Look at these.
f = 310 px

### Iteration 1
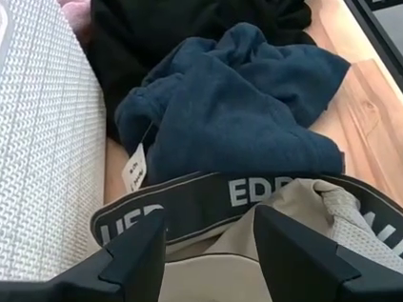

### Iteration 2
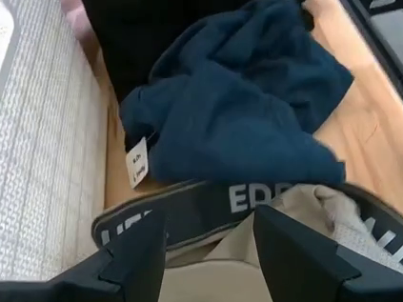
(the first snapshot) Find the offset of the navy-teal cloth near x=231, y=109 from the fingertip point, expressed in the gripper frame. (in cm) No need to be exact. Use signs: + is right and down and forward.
2, -2, 13
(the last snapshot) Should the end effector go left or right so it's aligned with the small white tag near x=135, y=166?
left
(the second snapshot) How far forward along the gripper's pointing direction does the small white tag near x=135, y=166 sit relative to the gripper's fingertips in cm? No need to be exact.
17
